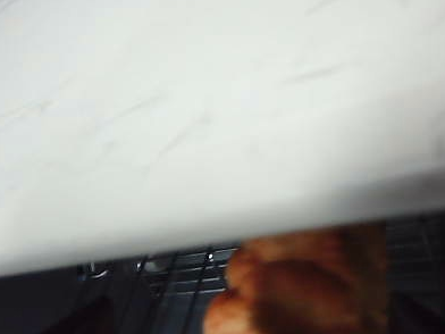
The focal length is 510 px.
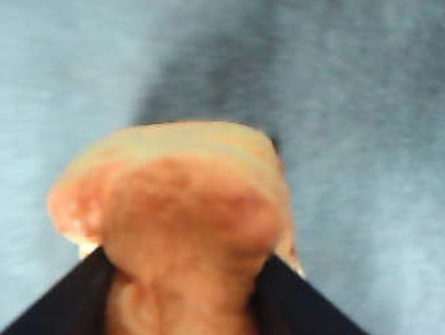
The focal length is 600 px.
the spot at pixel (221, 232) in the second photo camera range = 0.095 m
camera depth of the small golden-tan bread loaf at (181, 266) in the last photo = 0.096 m
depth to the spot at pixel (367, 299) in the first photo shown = 0.135 m
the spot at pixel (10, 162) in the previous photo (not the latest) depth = 0.121 m
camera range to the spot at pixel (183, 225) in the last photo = 0.096 m
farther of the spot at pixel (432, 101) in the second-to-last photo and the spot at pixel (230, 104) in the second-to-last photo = the spot at pixel (230, 104) in the second-to-last photo
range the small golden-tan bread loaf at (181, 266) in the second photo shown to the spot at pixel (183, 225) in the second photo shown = 0.006 m
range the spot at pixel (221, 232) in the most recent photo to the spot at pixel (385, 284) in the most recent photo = 0.074 m
